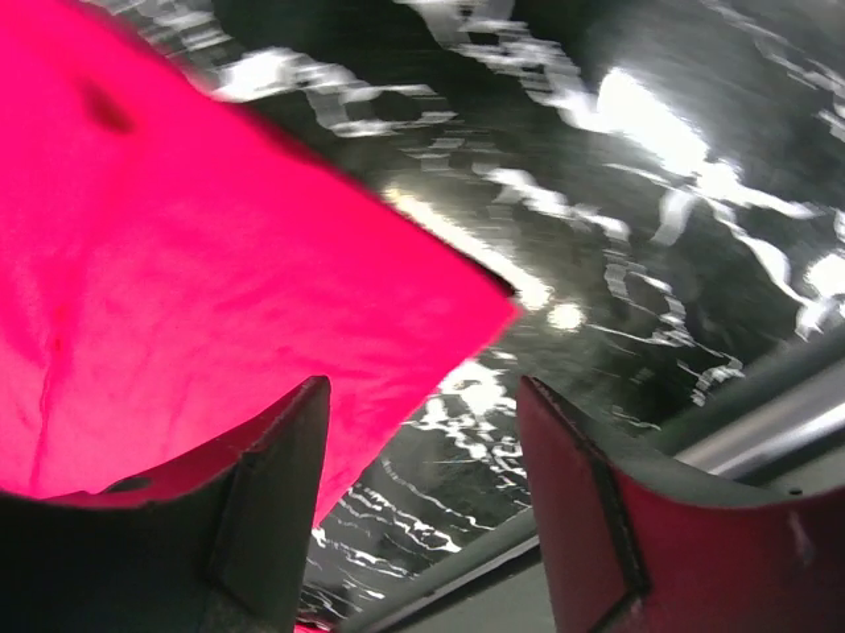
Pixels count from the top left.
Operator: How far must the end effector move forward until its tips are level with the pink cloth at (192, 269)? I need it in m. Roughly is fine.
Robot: ~0.09 meters
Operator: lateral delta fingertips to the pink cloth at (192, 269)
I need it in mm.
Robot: 106 millimeters to the left
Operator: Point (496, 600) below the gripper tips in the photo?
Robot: yes
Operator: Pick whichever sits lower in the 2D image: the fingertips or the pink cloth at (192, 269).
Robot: the fingertips
